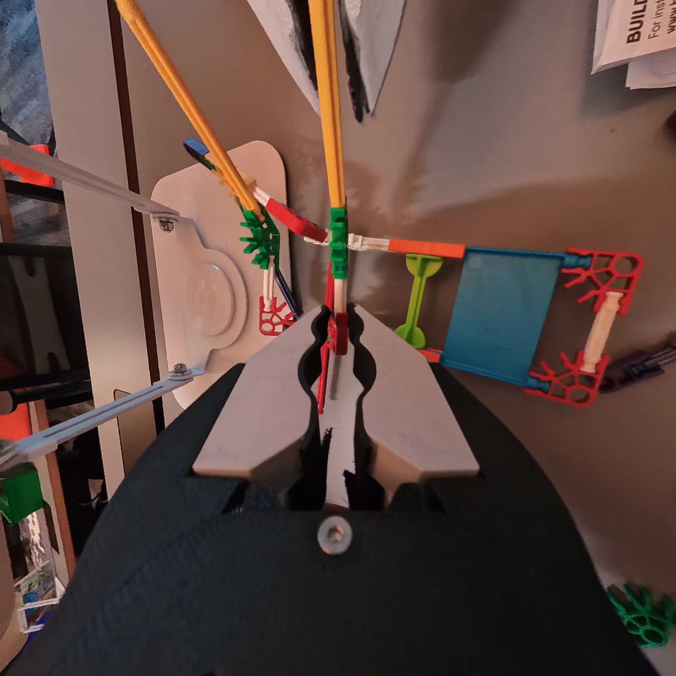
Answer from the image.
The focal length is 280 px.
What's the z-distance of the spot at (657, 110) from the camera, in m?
0.113 meters
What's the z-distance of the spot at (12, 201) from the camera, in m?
2.700 meters
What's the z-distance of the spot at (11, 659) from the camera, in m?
1.264 meters
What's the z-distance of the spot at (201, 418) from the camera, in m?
0.075 meters
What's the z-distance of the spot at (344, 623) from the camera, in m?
0.040 meters
